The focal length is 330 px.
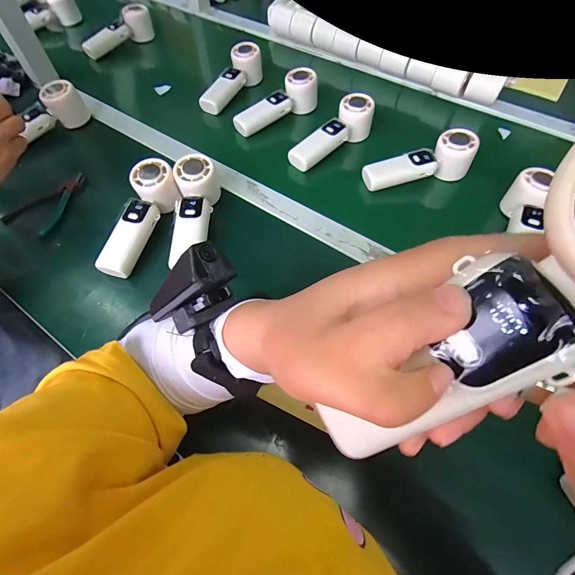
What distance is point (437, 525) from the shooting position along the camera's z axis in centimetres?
36.0

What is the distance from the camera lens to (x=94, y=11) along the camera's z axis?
0.967 metres

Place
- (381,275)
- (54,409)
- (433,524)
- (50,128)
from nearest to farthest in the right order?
(381,275) → (54,409) → (433,524) → (50,128)

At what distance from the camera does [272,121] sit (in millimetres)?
570

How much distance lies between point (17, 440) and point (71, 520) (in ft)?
0.155

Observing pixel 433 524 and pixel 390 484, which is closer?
pixel 433 524

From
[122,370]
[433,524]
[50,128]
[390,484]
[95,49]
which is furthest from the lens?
[95,49]

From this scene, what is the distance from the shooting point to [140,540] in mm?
159

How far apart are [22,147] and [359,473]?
0.604 m

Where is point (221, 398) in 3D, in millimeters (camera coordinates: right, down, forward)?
(-50, 84, 245)

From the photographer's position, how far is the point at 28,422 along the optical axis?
0.172 meters

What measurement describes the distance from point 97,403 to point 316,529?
0.163 meters

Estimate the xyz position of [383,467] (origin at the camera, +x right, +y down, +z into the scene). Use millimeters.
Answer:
(121, 228, 411)

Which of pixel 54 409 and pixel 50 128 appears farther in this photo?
pixel 50 128

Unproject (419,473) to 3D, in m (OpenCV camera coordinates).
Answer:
(0.157, 0.221, 0.387)

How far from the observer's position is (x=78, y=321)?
391mm

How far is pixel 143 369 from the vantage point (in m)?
0.255

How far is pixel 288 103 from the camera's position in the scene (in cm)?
56.5

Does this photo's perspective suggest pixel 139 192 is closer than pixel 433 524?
No

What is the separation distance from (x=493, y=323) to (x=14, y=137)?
1.743 feet

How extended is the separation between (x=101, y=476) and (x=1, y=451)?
49mm

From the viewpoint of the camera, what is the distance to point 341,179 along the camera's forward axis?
588 mm

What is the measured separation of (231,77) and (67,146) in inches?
12.52
